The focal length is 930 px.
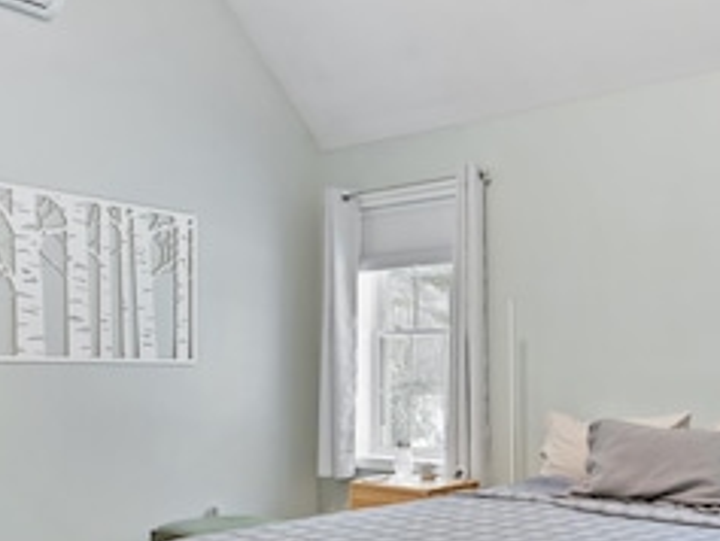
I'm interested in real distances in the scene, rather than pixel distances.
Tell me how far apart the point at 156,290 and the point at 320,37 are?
147 cm

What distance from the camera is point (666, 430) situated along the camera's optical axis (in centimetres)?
324

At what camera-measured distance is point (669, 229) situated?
12.4ft

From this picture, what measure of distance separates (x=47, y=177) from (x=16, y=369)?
0.83 m

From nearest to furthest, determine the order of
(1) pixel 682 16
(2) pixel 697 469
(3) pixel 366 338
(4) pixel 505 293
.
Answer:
(2) pixel 697 469 < (1) pixel 682 16 < (4) pixel 505 293 < (3) pixel 366 338

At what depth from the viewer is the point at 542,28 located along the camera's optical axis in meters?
4.08

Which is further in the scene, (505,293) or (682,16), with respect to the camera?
(505,293)

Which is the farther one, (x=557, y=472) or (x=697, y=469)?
(x=557, y=472)

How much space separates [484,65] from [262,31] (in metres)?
1.29

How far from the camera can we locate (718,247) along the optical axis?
3594 millimetres

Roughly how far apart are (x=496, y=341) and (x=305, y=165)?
164 cm

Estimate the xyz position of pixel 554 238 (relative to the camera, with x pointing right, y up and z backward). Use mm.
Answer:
(905, 143, -4240)

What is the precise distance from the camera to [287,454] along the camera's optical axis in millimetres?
5184

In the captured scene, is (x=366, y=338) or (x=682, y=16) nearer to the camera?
(x=682, y=16)

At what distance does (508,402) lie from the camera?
4331mm

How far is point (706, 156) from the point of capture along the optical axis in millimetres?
3687

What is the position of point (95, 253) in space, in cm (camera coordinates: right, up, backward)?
(-114, 5, -450)

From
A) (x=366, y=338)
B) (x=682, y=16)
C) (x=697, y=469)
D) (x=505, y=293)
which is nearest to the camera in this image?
(x=697, y=469)

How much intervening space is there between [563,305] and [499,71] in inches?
43.9

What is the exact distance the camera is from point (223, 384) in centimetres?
493

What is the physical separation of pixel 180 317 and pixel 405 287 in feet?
3.85

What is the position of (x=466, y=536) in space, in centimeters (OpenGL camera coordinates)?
(31, -77, -261)

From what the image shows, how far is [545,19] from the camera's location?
404cm
